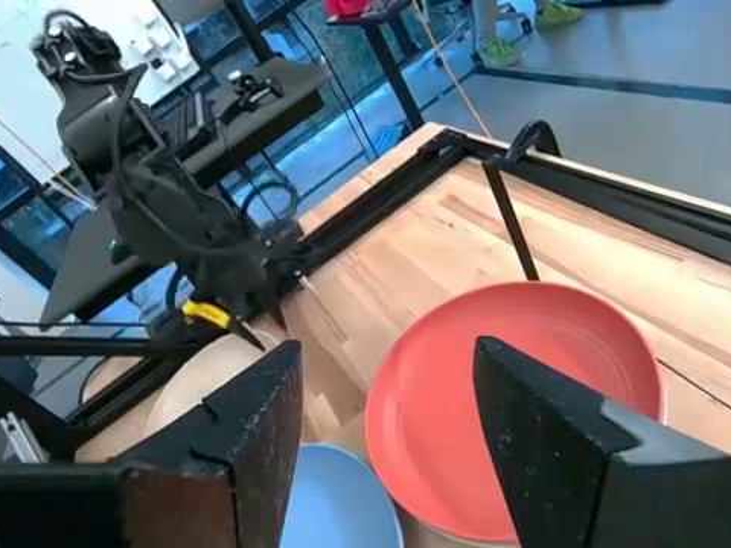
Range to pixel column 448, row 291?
56 cm

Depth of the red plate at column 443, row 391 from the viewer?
38 cm

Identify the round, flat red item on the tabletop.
It is a red plate.

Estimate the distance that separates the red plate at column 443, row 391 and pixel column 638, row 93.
248 cm

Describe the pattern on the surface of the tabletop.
It has strips of light and darker brown wood grain running side by side.

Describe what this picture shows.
A gripper's black fingers are above a wooden table holding red, blue and beige plates, with a black robot arm on the left and a workspace in the background.

